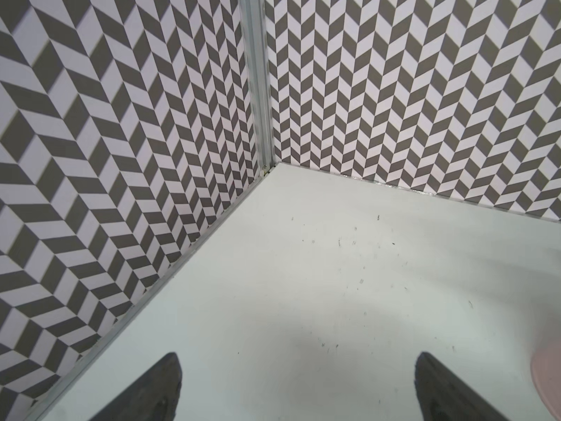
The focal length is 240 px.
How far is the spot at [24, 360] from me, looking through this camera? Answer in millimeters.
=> 242 mm
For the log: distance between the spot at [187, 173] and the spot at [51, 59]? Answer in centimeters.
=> 19.0 cm
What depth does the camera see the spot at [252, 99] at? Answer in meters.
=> 0.492 m
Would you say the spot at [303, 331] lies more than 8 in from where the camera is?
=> Yep
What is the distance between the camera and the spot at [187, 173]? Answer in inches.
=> 15.4 in
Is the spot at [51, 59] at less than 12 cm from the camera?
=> Nope
